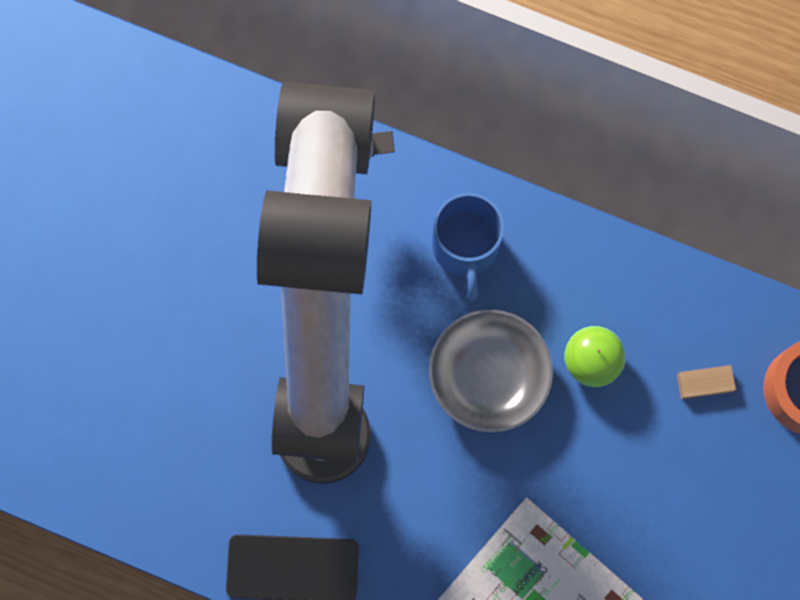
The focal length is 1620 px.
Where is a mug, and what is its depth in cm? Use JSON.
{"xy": [467, 237], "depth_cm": 182.9}
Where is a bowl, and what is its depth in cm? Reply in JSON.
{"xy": [490, 370], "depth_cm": 179.8}
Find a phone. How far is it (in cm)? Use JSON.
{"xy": [292, 568], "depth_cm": 174.7}
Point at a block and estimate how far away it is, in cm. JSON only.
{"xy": [706, 382], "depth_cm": 178.5}
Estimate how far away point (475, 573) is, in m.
1.746
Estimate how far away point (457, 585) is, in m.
1.744
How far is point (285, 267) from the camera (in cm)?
130.1
